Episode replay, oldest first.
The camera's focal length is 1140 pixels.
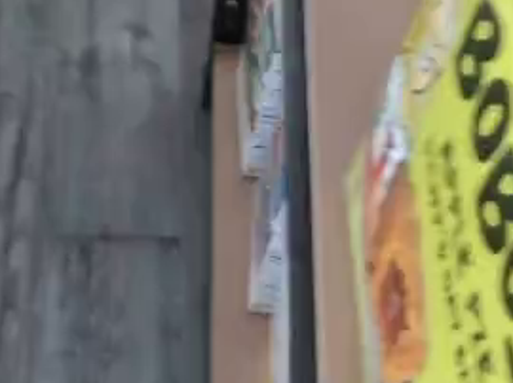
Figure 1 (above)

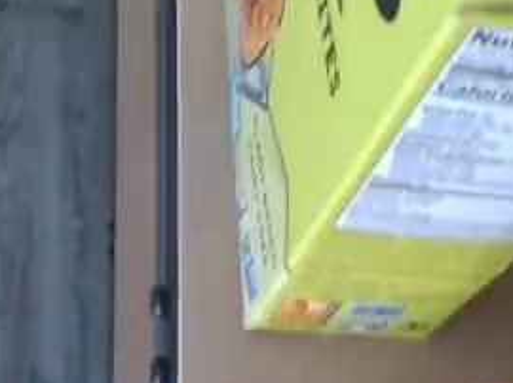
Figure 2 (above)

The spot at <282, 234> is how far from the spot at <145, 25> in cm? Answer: 87.0
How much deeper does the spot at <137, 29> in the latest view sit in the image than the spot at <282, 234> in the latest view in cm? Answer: 85.5
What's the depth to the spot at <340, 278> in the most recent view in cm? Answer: 25.7
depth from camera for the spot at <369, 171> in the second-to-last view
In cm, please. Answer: 36.7
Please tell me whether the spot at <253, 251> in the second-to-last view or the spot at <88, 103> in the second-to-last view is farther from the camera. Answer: spot at <88, 103> in the second-to-last view
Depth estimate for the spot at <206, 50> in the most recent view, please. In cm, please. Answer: 32.9
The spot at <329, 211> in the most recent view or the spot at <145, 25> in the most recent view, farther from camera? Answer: spot at <145, 25> in the most recent view
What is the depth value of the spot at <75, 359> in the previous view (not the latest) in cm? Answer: 115.2
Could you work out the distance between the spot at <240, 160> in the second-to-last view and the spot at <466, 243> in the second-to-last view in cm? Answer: 95.5
